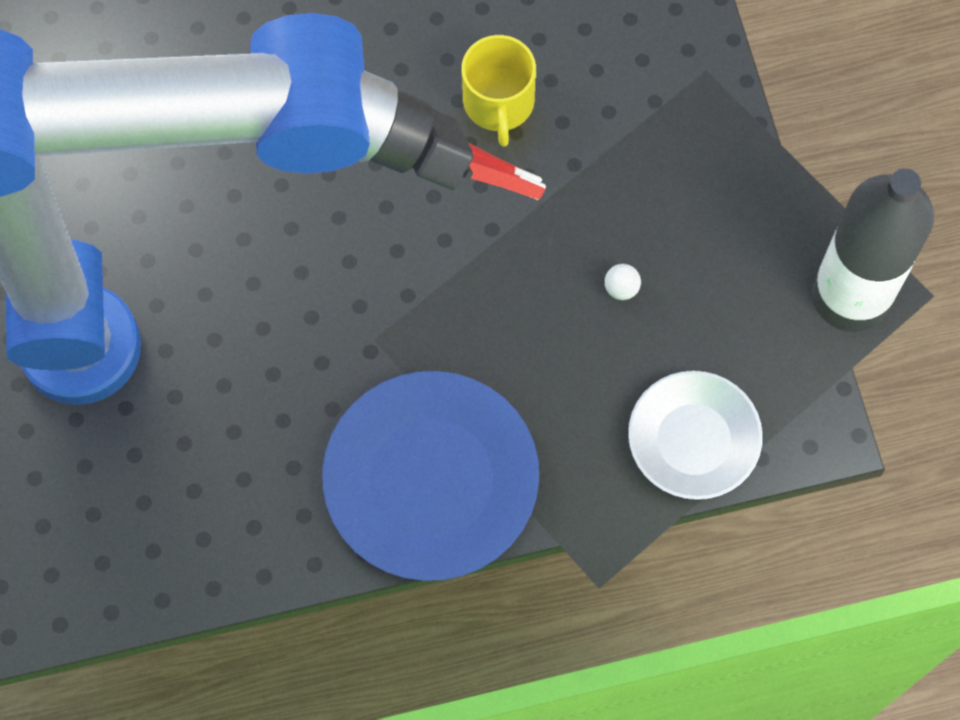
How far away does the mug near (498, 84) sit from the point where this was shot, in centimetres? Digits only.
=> 228
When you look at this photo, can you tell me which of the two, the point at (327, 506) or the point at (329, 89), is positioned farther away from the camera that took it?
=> point at (327, 506)
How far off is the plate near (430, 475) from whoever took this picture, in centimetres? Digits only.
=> 213
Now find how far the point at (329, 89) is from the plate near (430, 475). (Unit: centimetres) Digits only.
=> 55
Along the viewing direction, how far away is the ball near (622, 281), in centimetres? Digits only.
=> 216
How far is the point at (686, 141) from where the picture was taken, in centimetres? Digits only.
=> 226
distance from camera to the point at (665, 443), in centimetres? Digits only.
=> 214
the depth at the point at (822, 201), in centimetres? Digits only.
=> 223
